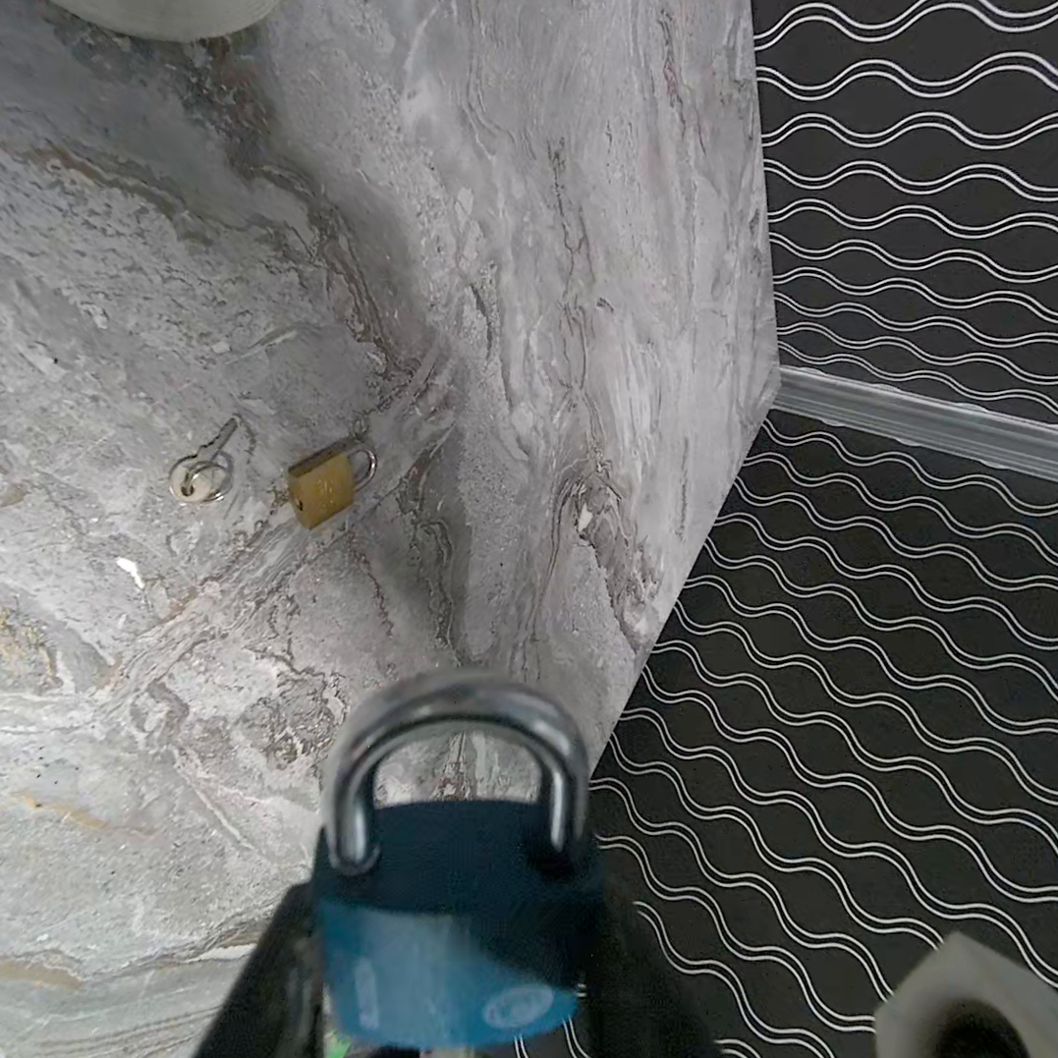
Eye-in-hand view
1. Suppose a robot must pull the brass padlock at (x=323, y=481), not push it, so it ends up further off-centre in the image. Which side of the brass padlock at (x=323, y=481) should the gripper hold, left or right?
left
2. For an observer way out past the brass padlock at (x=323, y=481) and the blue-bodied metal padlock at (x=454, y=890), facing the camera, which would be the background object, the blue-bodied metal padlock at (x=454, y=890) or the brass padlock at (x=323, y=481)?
the blue-bodied metal padlock
